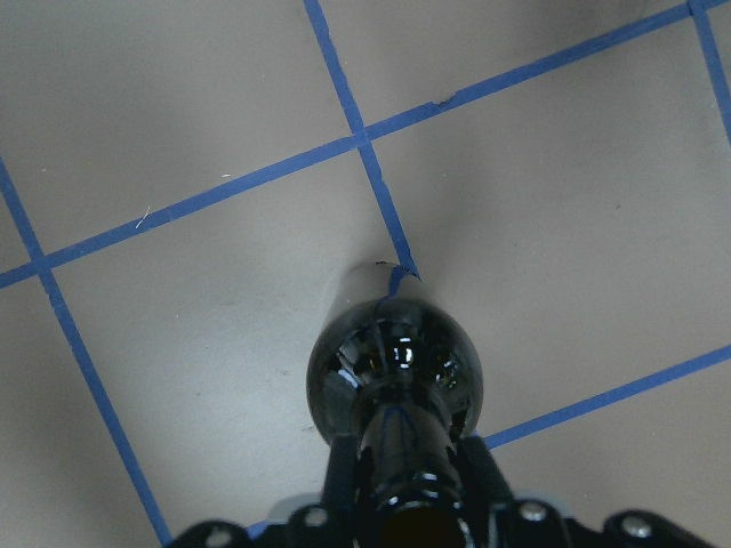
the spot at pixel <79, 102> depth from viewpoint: 35.5 cm
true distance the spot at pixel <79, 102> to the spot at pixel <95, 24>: 5.2 cm
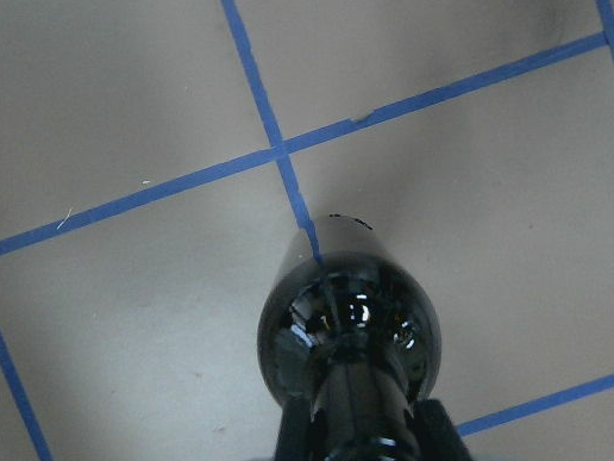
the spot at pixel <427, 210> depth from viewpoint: 38.5 cm
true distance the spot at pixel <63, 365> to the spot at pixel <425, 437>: 34.5 cm
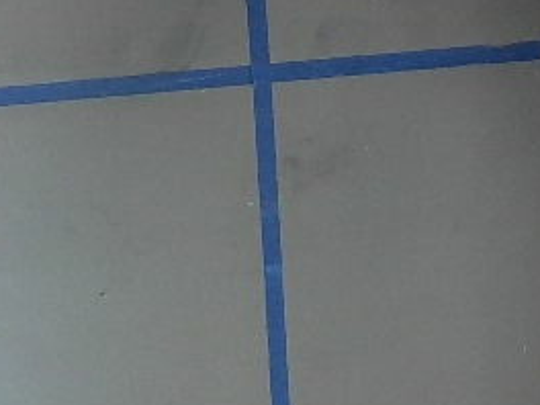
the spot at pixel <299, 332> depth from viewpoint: 51.5 cm
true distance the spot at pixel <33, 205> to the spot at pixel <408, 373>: 22.2 cm
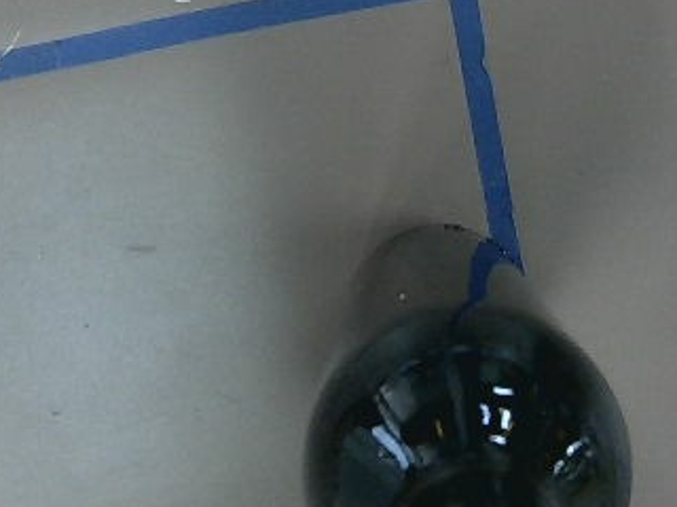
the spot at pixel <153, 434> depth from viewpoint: 37.3 cm
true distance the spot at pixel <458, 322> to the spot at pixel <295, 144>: 16.0 cm
